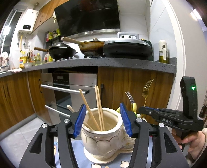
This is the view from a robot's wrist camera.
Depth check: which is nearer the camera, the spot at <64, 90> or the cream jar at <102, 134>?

The cream jar at <102, 134>

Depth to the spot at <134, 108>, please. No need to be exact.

210mm

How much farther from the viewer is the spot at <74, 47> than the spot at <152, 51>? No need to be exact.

703mm

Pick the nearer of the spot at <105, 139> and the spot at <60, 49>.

The spot at <105, 139>

